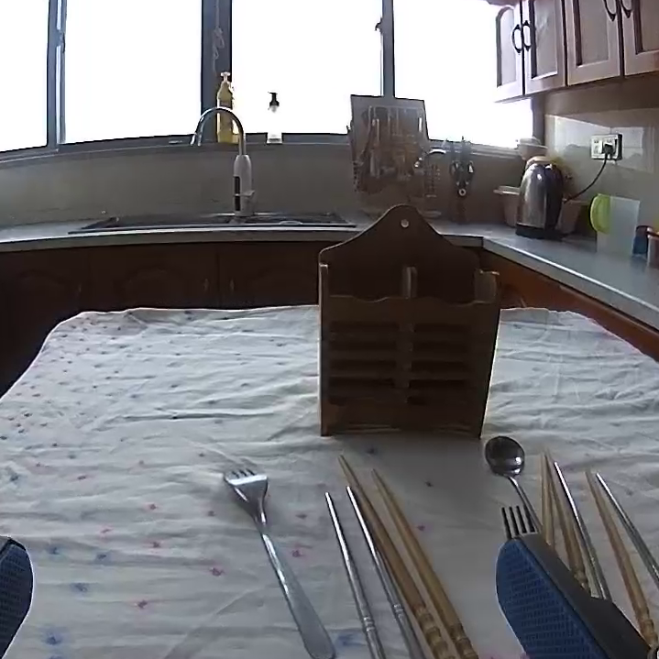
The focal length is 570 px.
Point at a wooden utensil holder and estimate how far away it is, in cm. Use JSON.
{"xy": [406, 337], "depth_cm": 44.2}
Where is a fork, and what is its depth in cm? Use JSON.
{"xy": [280, 566], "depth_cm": 31.5}
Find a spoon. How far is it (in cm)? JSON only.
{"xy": [507, 458], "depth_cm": 40.5}
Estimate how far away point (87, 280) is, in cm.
148.1
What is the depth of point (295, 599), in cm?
28.9
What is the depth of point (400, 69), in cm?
197.3
